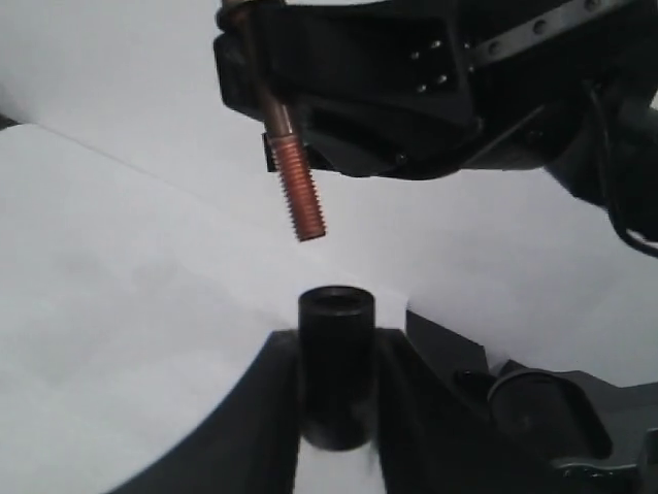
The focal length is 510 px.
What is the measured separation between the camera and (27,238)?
1.678 feet

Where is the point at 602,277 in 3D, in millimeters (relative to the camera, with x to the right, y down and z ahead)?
(312, 35, 587)

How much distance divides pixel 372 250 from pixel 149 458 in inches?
14.07

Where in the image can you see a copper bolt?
(293, 174)

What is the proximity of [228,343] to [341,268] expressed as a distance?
21.2 centimetres

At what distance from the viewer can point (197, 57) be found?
1.912 ft

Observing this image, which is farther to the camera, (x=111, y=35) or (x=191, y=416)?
(x=111, y=35)

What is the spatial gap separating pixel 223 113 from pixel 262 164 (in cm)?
7.6

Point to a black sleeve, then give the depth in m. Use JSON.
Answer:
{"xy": [336, 381], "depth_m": 0.107}

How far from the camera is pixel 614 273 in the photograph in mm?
580

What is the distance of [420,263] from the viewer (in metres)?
0.638

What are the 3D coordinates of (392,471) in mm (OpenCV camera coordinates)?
(12, 41, 95)

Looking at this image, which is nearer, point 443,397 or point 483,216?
point 443,397

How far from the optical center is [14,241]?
502 mm

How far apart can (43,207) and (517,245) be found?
0.533 metres

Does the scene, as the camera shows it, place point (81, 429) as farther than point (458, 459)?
Yes

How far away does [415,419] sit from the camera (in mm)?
80

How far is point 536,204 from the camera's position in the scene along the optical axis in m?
0.566

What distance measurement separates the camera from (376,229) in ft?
2.073
